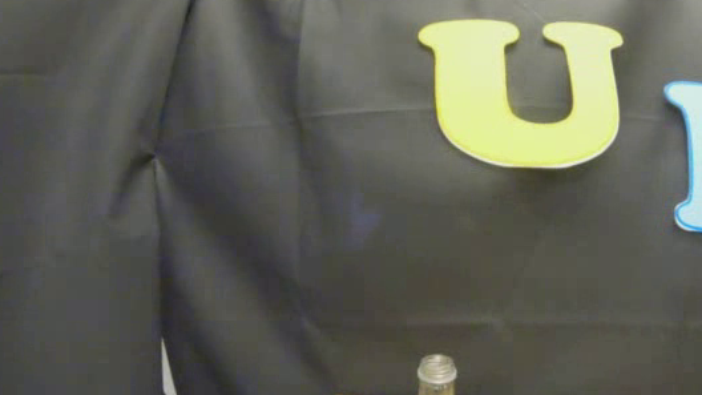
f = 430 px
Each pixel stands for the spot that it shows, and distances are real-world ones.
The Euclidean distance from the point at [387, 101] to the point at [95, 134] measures 546 mm.
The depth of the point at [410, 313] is 685 mm.
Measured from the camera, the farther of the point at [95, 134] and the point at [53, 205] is the point at [95, 134].
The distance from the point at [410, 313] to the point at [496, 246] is 194 mm.
